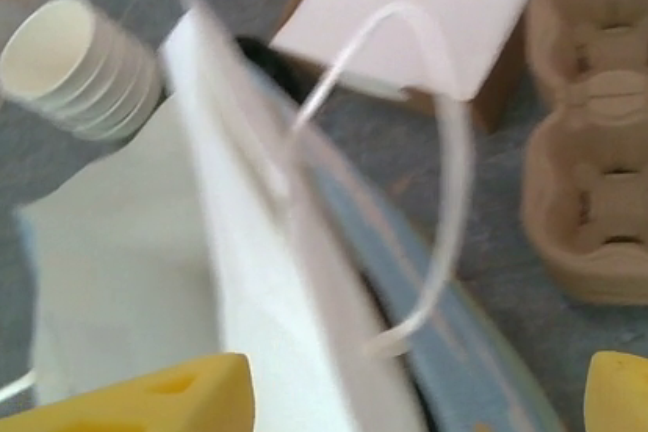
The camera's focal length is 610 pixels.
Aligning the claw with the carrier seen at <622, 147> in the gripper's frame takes 5 inches right and 3 inches down.
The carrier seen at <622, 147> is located 12 inches from the end effector's fingertips.
